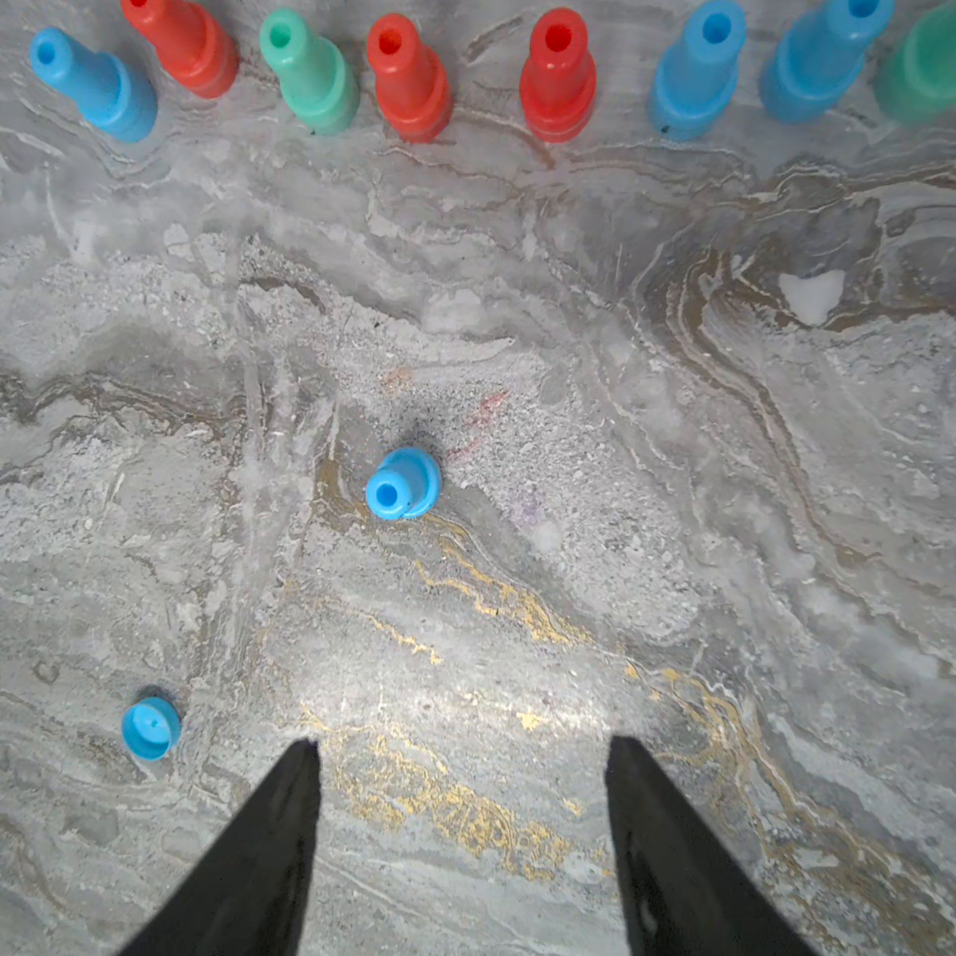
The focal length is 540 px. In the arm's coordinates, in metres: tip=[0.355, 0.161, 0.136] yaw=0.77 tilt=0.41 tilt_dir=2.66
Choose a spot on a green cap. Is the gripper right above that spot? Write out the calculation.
Green cap: at (940, 64)
Spot straight below the gripper: (514, 576)
Gap right in the image: about 0.128 m
Gap up in the image: about 0.158 m
Image right, in the arm's axes = (cos(yaw), sin(yaw)) = (cos(0.77), sin(0.77)) = (0.718, 0.696)
Image up, in the arm's axes = (-sin(yaw), cos(yaw)) = (-0.696, 0.718)
Move = gap right * image right + gap up * image up = 0.128 * (0.718, 0.696) + 0.158 * (-0.696, 0.718) = (-0.018, 0.203) m
New position = tip + move = (0.355, 0.161) + (-0.018, 0.203) = (0.337, 0.364) m
Distance to move = sqrt((-0.018)^2 + 0.203^2) = 0.204 m
Lined up (within 0.02 m)? 0.204 >= 0.02, so no
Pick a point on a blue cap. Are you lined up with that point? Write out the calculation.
Blue cap: at (153, 728)
Spot straight below the gripper: (514, 576)
Gap right in the image: about -0.171 m
Gap up in the image: about -0.077 m
Image right, in the arm's axes = (cos(yaw), sin(yaw)) = (cos(0.77), sin(0.77)) = (0.718, 0.696)
Image up, in the arm's axes = (-sin(yaw), cos(yaw)) = (-0.696, 0.718)
Move = gap right * image right + gap up * image up = -0.171 * (0.718, 0.696) + (-0.077) * (-0.696, 0.718) = (-0.069, -0.174) m
New position = tip + move = (0.355, 0.161) + (-0.069, -0.174) = (0.286, -0.013) m
Distance to move = sqrt((-0.069)^2 + (-0.174)^2) = 0.187 m
Lined up (within 0.02 m)? 0.187 >= 0.02, so no
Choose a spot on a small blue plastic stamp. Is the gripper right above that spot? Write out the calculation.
Small blue plastic stamp: at (403, 489)
Spot straight below the gripper: (514, 576)
Gap right in the image: about -0.037 m
Gap up in the image: about 0.037 m
Image right, in the arm's axes = (cos(yaw), sin(yaw)) = (cos(0.77), sin(0.77)) = (0.718, 0.696)
Image up, in the arm's axes = (-sin(yaw), cos(yaw)) = (-0.696, 0.718)
Move = gap right * image right + gap up * image up = -0.037 * (0.718, 0.696) + 0.037 * (-0.696, 0.718) = (-0.052, 0.001) m
New position = tip + move = (0.355, 0.161) + (-0.052, 0.001) = (0.303, 0.162) m
Distance to move = sqrt((-0.052)^2 + 0.001^2) = 0.052 m
Lined up (within 0.02 m)? 0.052 >= 0.02, so no
